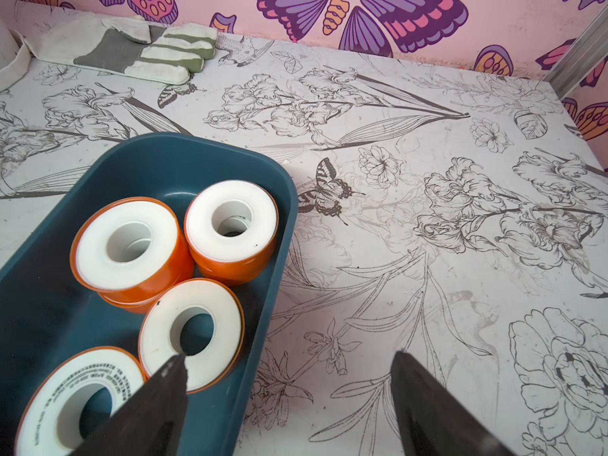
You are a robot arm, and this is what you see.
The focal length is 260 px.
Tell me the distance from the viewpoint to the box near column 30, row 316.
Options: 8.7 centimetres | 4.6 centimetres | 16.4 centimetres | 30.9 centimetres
16.4 centimetres
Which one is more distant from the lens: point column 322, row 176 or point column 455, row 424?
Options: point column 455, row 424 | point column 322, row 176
point column 322, row 176
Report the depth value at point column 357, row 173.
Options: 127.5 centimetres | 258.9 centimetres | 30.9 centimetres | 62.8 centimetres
30.9 centimetres
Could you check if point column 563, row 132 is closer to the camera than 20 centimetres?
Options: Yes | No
No
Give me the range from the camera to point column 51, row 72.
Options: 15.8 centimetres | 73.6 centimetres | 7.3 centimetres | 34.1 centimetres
34.1 centimetres
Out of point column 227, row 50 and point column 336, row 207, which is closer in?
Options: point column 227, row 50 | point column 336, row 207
point column 336, row 207
